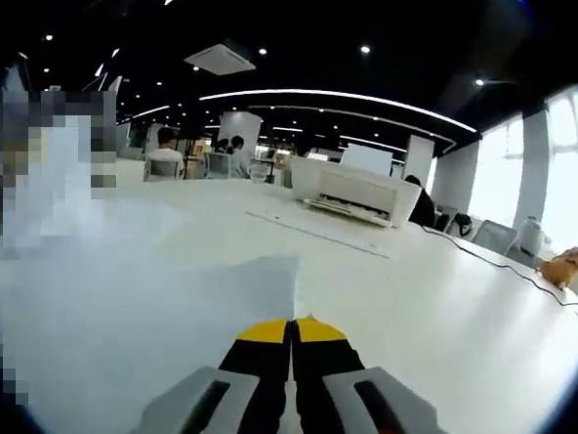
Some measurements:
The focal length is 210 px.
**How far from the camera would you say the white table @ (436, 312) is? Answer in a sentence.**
I'd estimate 16.8 cm.

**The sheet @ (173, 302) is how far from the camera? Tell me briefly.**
12.9 cm, roughly.

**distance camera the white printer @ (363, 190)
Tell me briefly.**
61.2 cm from the camera.

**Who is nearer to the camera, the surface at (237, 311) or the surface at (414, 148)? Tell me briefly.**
The surface at (237, 311), it seems.

